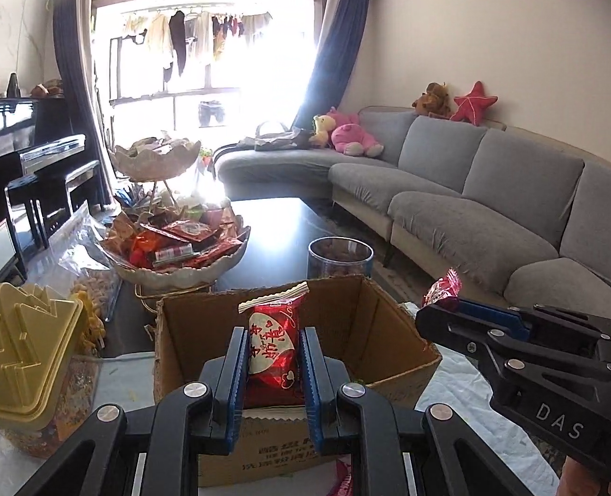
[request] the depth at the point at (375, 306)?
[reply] 31.6 centimeters
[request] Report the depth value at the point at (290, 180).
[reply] 190.9 centimeters
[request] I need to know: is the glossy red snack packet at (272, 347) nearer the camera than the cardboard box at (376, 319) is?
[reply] yep
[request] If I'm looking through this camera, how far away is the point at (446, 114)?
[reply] 183.6 centimeters
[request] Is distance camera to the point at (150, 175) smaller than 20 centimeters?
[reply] nope
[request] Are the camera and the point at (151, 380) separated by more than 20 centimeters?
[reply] yep
